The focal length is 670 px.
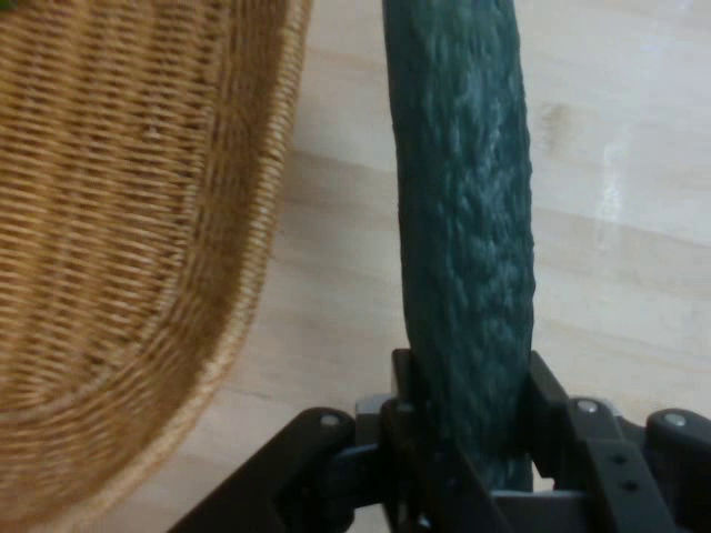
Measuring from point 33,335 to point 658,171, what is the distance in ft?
0.94

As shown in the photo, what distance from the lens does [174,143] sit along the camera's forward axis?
0.991ft

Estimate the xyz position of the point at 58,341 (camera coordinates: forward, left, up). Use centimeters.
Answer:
(29.5, 13.0, -3.3)

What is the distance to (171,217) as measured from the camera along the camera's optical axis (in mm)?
299

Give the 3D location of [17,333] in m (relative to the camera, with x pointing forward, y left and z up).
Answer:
(0.296, 0.148, -0.030)

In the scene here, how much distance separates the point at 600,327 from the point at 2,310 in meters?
0.26

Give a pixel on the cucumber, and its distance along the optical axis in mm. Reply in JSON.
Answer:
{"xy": [467, 222], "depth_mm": 144}

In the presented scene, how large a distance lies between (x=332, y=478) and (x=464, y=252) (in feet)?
0.18

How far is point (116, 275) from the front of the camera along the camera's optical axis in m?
0.30

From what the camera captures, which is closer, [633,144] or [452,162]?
[452,162]

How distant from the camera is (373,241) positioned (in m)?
0.30

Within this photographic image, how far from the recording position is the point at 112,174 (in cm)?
30.2

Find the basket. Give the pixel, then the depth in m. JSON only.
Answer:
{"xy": [123, 254], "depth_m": 0.297}

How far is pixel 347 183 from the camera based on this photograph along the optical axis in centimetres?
30.6

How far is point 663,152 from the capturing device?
305 mm

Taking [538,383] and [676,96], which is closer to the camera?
[538,383]

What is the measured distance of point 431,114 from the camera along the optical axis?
14.2cm

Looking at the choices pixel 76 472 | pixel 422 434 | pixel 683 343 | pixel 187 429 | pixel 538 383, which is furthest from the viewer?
pixel 683 343

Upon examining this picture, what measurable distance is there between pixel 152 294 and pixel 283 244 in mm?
61
